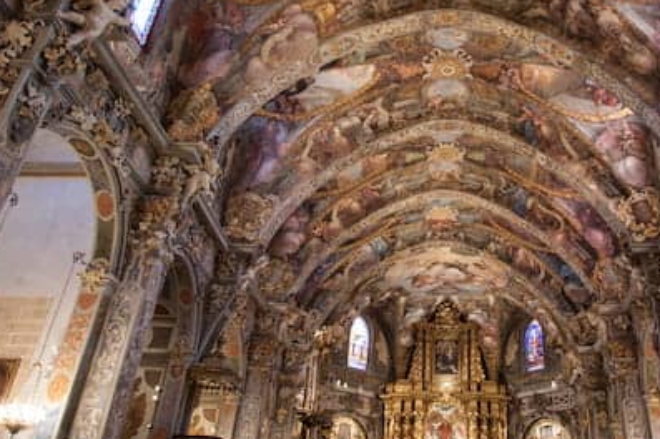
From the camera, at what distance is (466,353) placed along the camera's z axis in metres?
35.1

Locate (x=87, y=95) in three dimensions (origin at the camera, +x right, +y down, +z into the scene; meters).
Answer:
(-3.63, -1.97, 10.46)

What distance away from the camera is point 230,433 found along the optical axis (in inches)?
707

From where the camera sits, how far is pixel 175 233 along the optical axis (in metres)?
12.6

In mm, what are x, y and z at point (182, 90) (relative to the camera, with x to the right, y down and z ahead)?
(-2859, -2641, 13202)

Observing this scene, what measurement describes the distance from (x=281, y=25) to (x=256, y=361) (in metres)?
10.3

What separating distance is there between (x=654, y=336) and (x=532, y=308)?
14.3 metres

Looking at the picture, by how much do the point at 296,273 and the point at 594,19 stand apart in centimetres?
1230

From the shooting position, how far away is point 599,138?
1490 centimetres

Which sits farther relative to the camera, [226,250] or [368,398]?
[368,398]

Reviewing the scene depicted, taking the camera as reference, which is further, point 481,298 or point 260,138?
point 481,298

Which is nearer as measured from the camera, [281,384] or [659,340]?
[659,340]

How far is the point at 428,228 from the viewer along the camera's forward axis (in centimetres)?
2540

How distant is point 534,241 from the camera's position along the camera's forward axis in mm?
22319

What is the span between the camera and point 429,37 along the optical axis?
49.6 feet

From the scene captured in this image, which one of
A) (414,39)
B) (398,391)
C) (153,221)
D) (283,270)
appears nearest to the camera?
(153,221)

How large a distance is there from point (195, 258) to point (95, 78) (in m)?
5.38

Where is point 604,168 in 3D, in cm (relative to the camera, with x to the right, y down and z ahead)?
(726, -132, 1538)

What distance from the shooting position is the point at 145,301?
11.7 meters

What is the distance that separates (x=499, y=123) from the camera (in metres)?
17.5

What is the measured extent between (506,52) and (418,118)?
388 centimetres

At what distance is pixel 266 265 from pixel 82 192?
241 inches

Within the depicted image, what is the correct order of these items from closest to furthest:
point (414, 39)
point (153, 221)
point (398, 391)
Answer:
point (153, 221) → point (414, 39) → point (398, 391)
